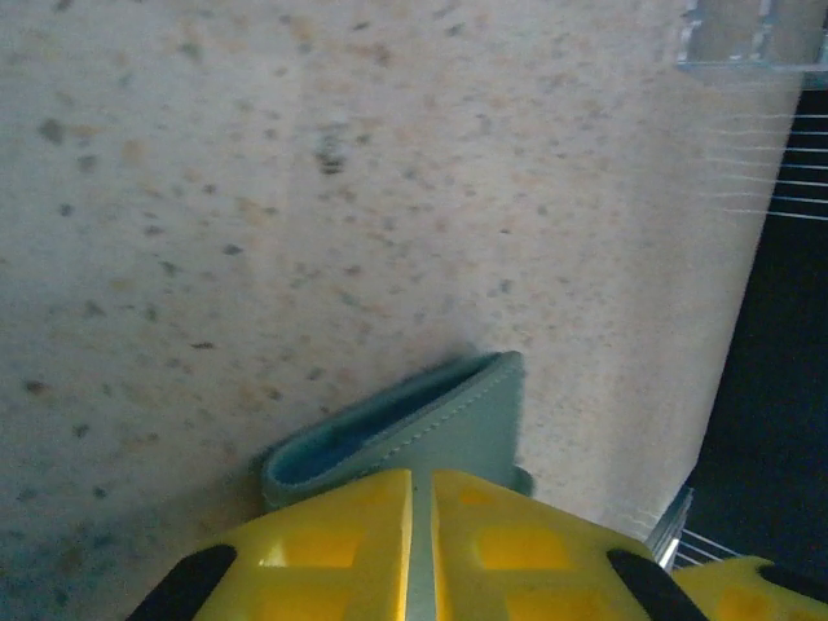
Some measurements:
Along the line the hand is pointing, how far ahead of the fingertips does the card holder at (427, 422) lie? roughly 11 millimetres
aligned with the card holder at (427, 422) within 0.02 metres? yep
